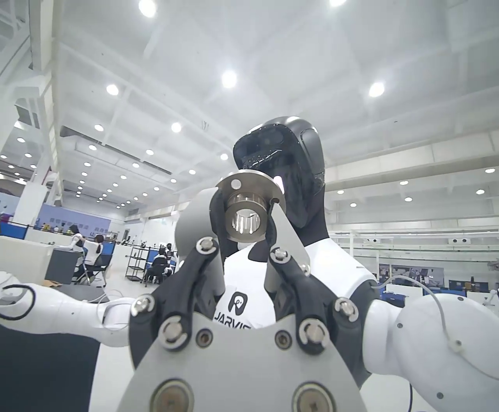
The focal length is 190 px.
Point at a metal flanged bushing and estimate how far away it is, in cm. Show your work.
Pixel: (248, 192)
Edges: (246, 169), (260, 240)
Span in pixels = sqrt((260 - 246)^2 + (240 - 169)^2) = 72 px
Actual span: about 5.2 cm
Depth = focal length * actual span / span in pixels = 190 * 5.2 / 72 = 13.7 cm
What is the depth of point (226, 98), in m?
4.477
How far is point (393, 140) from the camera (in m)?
4.962
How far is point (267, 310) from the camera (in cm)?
24.3
